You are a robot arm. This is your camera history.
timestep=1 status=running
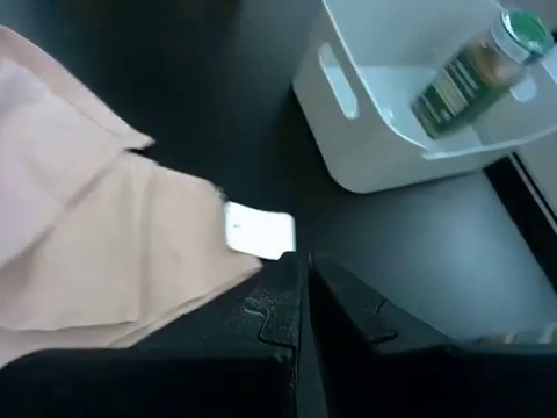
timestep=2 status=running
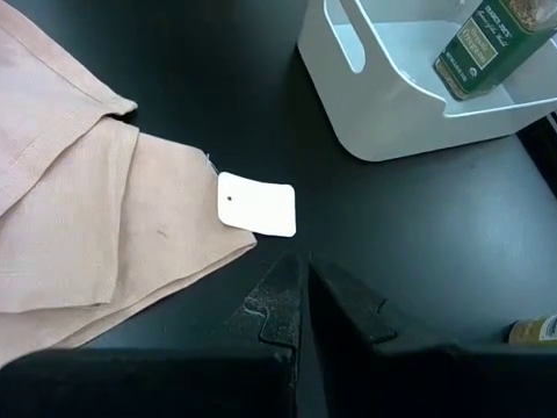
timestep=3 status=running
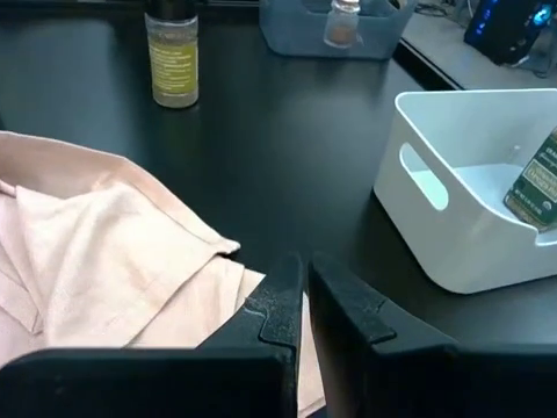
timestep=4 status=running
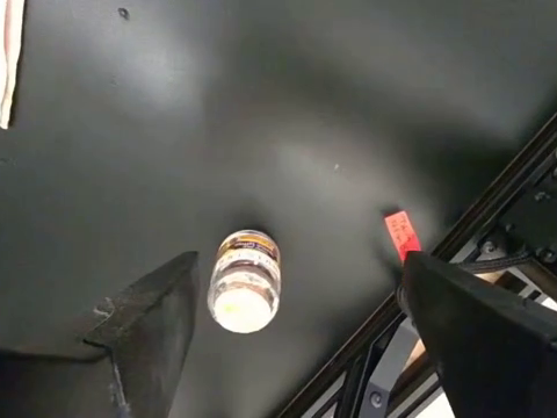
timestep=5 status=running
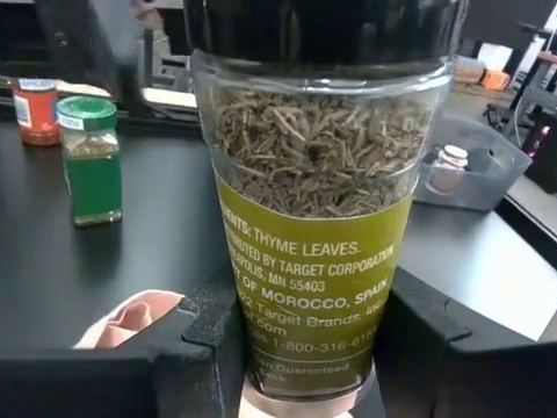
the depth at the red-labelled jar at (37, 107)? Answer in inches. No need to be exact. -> 16
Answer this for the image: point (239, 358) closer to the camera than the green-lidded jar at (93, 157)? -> yes
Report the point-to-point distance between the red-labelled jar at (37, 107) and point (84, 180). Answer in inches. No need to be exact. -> 7
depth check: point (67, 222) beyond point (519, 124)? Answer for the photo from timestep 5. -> no
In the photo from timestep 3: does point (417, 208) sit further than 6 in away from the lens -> yes
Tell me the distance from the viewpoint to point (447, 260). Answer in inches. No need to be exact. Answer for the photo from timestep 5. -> 16
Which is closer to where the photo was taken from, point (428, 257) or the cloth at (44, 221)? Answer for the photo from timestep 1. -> cloth at (44, 221)
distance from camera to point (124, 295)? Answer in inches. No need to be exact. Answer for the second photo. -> 7
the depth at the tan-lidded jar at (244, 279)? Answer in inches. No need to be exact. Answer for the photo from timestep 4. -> 8
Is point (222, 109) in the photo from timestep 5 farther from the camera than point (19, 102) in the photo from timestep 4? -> no
